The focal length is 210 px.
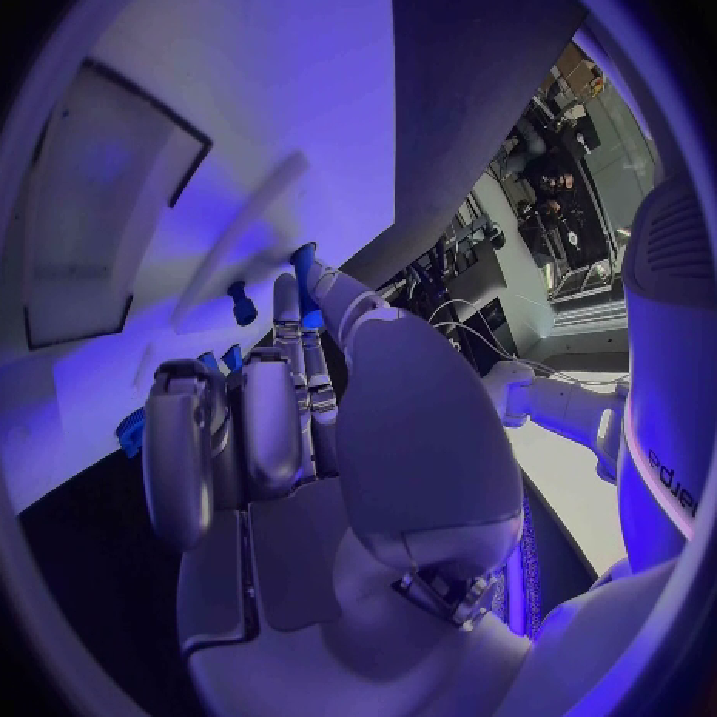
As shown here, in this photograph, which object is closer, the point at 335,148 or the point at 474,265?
the point at 335,148

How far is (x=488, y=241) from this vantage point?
48.68 inches

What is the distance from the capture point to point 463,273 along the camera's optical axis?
1364 millimetres

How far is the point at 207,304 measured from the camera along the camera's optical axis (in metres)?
0.102

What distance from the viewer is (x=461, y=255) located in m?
1.341

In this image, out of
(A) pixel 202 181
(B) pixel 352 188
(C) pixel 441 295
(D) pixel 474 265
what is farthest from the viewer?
(D) pixel 474 265

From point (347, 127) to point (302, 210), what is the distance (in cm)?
4.2

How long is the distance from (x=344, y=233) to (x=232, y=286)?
3.75 inches

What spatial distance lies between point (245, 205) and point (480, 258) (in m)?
1.623

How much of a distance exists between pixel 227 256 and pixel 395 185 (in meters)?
0.133

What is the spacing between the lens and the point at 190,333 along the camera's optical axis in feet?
0.371

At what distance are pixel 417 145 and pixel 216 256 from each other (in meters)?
0.138

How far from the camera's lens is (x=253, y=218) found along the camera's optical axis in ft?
0.253

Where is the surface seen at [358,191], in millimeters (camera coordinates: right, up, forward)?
(0, 89, 121)

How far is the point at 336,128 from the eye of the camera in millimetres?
67

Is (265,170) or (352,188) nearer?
(265,170)

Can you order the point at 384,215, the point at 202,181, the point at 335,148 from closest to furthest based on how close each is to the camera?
the point at 202,181 → the point at 335,148 → the point at 384,215

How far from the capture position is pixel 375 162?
103mm

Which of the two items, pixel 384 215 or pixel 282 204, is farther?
pixel 384 215

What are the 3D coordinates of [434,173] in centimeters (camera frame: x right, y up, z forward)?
(7.4, 14.3, 16.3)

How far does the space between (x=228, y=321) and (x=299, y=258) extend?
7.0 cm

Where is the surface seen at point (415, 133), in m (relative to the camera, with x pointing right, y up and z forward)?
(0.037, 0.114, 0.099)

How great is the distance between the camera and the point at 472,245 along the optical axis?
1.320m
